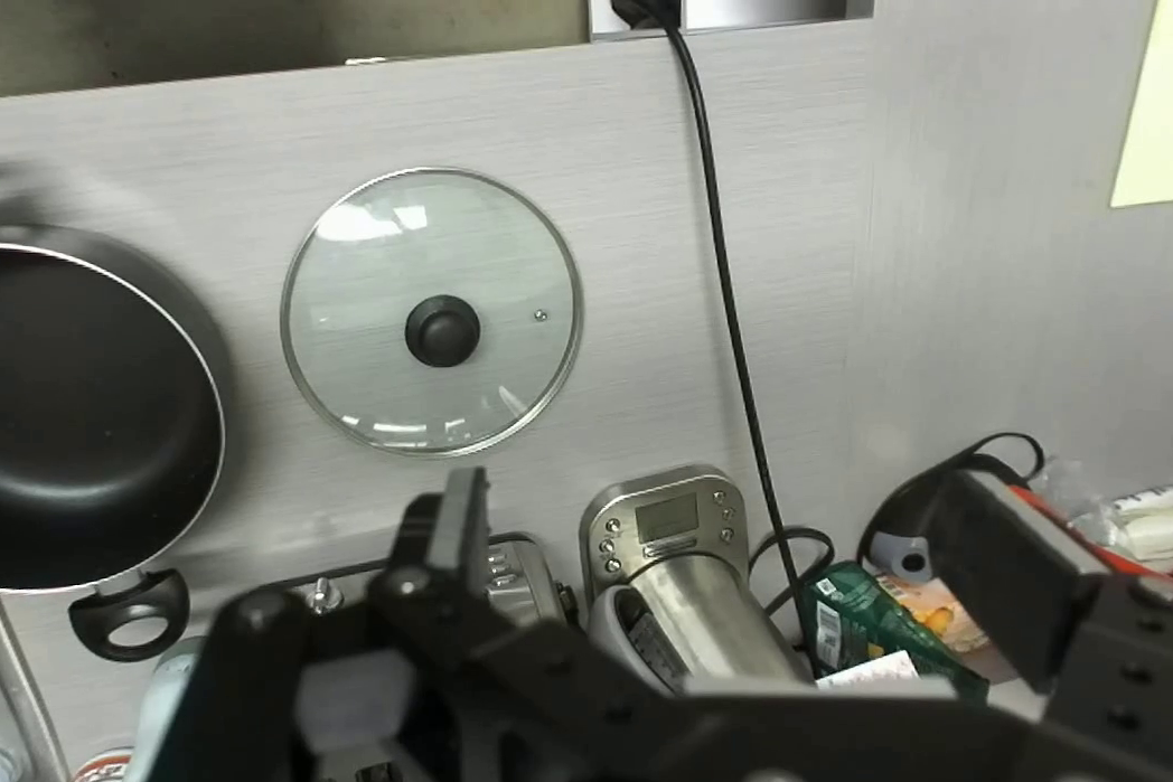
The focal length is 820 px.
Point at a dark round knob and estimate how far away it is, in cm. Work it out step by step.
Position in the image: (444, 328)
Endpoints: (405, 330), (479, 330)
Apparent size = 479 − 405 = 74 px
Physical size ≈ 5.9 cm
Distance = focal length × physical size / apparent size = 820 × 5.9 / 74 = 65.4 cm
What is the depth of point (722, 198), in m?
0.692
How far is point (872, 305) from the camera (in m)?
0.771
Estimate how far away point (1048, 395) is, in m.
0.870
